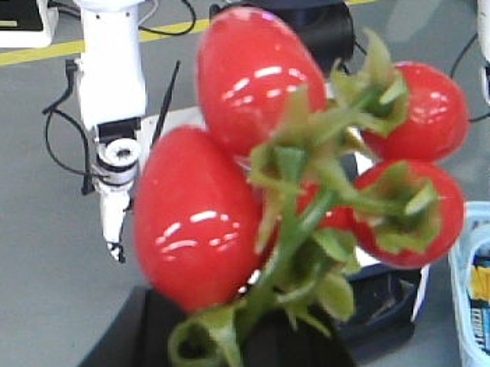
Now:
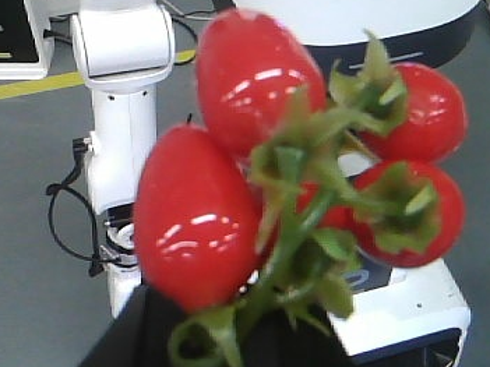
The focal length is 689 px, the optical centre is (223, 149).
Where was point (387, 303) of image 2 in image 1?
hidden
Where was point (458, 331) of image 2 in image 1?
hidden
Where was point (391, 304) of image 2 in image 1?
hidden
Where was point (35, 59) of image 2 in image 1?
[40, 27]
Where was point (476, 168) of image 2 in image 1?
hidden
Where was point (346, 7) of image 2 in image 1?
out of view
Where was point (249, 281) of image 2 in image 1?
moved
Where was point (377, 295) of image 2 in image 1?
hidden
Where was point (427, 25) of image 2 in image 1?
out of view
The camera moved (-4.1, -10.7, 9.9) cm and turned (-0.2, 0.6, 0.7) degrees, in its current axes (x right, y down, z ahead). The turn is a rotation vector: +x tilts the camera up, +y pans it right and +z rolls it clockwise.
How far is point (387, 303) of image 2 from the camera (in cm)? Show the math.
In image 1: hidden, so can't triangulate
Depth by eye ~ 106.8 cm
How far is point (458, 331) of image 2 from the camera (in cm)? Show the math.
In image 1: hidden, so can't triangulate
Depth by eye ~ 107.2 cm
